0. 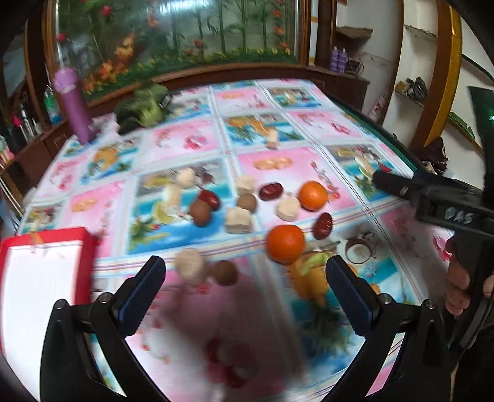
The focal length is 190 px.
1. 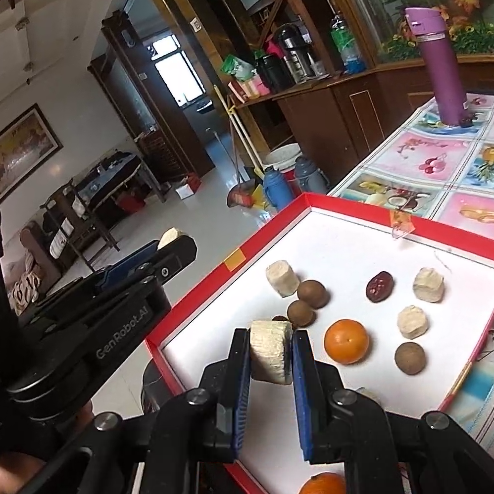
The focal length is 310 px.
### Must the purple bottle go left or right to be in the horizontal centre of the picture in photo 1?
left

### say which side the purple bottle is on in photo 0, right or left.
right

